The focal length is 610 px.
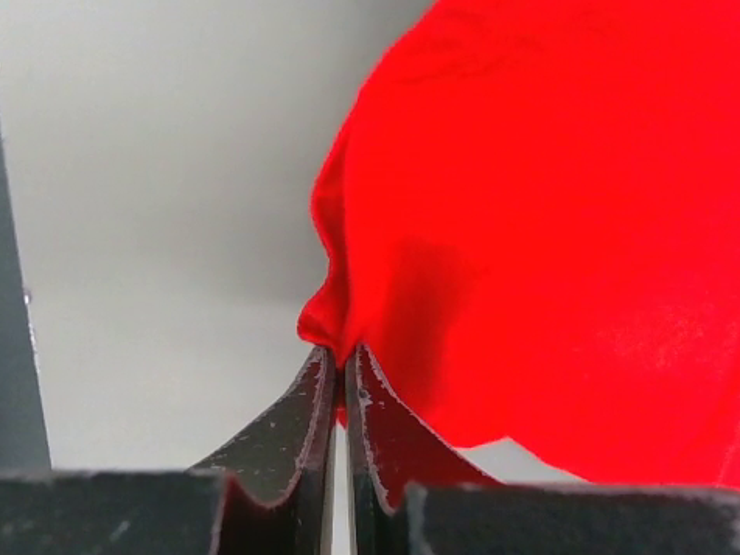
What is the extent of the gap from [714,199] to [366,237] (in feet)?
0.328

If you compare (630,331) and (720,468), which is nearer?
(630,331)

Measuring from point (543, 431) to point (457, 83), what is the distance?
0.121 m

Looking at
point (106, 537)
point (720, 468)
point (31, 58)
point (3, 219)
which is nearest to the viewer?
point (106, 537)

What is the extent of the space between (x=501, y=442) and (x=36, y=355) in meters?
0.158

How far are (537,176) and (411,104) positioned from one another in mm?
40

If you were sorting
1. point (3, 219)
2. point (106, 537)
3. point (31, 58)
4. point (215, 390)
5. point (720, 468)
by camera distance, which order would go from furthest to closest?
1. point (720, 468)
2. point (215, 390)
3. point (3, 219)
4. point (31, 58)
5. point (106, 537)

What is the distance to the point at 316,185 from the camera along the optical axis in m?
0.162

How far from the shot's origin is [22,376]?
0.675ft

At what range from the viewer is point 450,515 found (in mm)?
33

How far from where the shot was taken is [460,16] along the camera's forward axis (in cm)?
14.3

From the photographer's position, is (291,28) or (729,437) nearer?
(291,28)

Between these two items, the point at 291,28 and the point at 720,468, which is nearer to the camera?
the point at 291,28

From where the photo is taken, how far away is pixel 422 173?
163 millimetres

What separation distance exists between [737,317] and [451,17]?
0.132 meters

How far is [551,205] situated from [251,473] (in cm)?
12.4

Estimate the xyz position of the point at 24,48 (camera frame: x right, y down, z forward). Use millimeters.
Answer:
(-84, -56, 145)

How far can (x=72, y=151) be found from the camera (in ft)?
0.519

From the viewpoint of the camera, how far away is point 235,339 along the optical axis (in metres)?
0.191

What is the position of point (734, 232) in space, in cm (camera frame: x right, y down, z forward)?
(10.7, -1.3, 17.9)

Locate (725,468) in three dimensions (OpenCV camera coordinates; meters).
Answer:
(0.129, 0.069, 0.221)

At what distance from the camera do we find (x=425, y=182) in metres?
0.164

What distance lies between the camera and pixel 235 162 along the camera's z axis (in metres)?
0.162
